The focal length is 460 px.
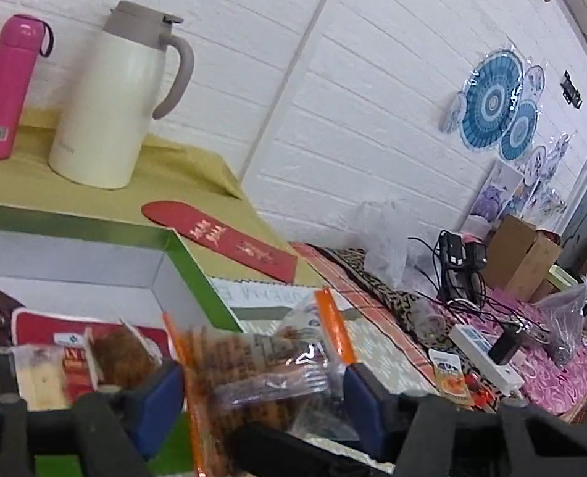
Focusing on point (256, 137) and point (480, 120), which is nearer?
point (256, 137)

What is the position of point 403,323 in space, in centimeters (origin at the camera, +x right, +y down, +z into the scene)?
(21.1, 16.0, 85.4)

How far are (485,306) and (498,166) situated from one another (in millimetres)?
486

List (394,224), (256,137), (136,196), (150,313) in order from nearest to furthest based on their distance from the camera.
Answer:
(150,313) → (136,196) → (256,137) → (394,224)

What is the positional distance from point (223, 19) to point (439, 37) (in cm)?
54.3

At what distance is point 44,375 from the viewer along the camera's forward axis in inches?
9.31

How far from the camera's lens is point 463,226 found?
1443 millimetres

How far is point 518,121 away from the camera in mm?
1336

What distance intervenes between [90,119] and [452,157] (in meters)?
0.985

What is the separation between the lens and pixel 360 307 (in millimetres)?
814

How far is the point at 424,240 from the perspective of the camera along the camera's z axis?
1.160m

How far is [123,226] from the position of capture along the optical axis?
0.380 m

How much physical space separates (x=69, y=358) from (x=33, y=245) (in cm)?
12.0

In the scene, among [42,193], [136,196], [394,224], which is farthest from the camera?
[394,224]

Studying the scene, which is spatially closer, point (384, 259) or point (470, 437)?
point (470, 437)

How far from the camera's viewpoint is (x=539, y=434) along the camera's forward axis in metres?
0.082

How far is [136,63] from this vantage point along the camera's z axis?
0.553 metres

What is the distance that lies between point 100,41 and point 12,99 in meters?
0.142

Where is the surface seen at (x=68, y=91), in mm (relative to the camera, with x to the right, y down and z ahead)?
(-341, -228, 617)

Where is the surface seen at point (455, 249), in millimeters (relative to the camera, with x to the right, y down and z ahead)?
(430, 27, 1169)

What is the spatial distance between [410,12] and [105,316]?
870 mm

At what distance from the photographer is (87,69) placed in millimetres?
549

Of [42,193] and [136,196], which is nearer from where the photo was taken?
[42,193]
